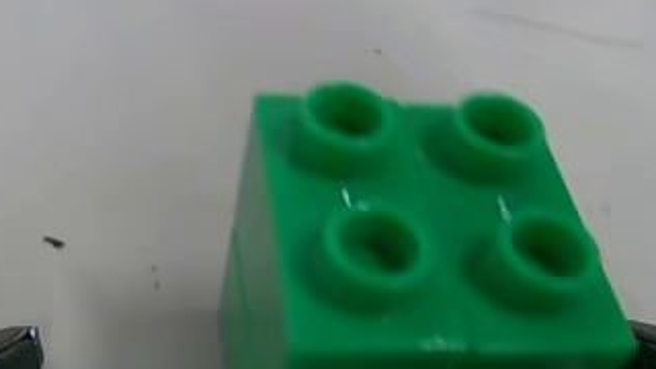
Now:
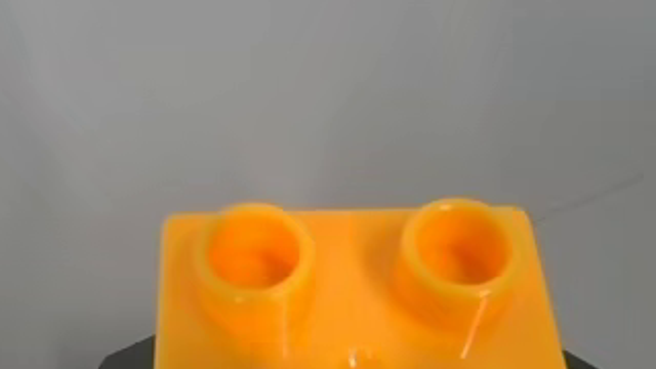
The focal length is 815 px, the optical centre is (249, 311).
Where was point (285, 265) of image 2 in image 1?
moved
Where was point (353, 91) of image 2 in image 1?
out of view
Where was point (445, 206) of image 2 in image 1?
moved
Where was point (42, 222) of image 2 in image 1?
out of view
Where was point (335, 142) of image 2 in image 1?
out of view
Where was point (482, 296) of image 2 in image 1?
moved
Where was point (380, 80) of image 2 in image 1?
out of view
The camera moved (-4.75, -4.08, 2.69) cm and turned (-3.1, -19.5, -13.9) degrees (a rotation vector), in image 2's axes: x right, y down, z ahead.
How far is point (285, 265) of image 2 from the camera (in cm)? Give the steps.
Same point in image 1: it moved, so can't triangulate
Estimated depth ≈ 7.1 cm
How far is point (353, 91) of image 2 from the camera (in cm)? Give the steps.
Same point in image 1: out of view, so can't triangulate
Estimated depth ≈ 13.5 cm
